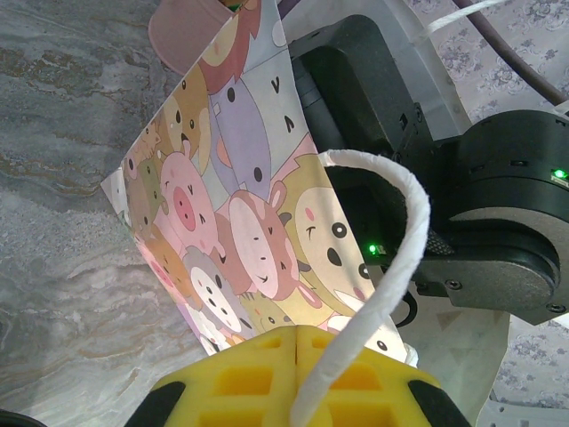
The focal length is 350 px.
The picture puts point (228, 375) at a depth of 7.0 cm.
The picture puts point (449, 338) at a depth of 17.5 cm.
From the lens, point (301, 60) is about 13.6 cm away.
